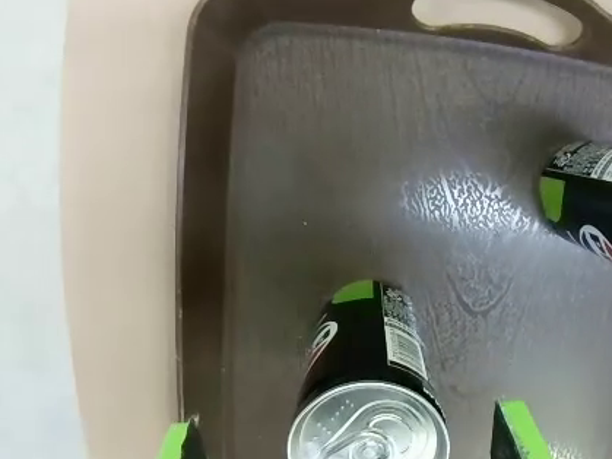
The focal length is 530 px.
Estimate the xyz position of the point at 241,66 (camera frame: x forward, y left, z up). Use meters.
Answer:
(0.253, 0.032, 0.080)

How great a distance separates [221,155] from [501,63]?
0.145 m

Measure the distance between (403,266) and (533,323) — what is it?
0.079 meters

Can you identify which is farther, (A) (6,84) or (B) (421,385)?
(A) (6,84)

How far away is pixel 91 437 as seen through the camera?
1.014 ft

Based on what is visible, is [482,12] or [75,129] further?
[75,129]

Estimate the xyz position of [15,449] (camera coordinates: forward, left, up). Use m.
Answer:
(0.323, 0.215, -0.156)

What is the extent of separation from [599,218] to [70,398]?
311 mm

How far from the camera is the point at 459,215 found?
0.257 metres

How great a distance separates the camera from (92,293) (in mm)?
286

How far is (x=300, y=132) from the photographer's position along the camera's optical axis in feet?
0.841

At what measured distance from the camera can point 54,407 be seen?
12.11 inches

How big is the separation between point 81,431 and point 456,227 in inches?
10.46

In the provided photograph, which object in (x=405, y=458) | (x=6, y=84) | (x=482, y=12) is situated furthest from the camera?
(x=6, y=84)

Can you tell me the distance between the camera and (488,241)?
0.846 feet

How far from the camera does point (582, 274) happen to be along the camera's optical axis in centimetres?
25.6

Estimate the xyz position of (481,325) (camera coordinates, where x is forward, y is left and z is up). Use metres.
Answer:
(0.267, -0.093, -0.050)

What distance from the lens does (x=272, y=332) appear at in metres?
0.278

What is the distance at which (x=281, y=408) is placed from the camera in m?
0.288

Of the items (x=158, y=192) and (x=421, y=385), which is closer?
(x=421, y=385)

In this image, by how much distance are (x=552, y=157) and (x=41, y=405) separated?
34.1cm

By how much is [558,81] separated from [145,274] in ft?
0.786

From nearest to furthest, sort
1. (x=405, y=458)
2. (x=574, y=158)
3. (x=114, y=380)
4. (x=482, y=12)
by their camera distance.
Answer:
(x=405, y=458), (x=574, y=158), (x=482, y=12), (x=114, y=380)
